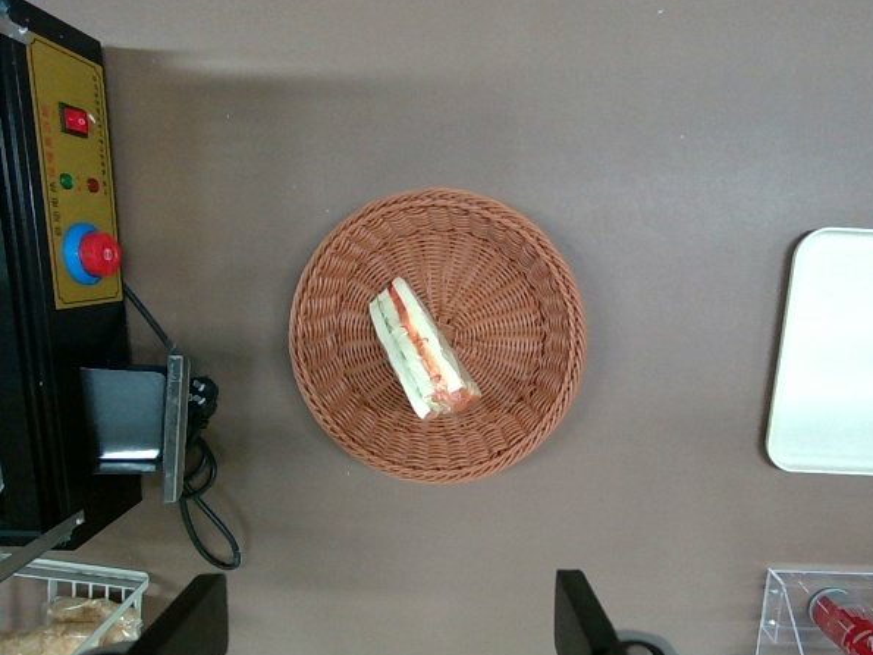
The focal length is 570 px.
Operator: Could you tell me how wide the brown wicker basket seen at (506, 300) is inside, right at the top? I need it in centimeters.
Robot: 28 centimeters
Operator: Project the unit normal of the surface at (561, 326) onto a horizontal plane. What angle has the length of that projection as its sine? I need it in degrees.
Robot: 56°
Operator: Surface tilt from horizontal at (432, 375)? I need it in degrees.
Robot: 44°
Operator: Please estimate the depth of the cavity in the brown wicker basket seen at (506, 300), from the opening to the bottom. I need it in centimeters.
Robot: 4 centimeters
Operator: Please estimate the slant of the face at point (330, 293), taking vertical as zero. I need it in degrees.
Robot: 38°
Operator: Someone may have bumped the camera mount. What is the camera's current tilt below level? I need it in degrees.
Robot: 81°
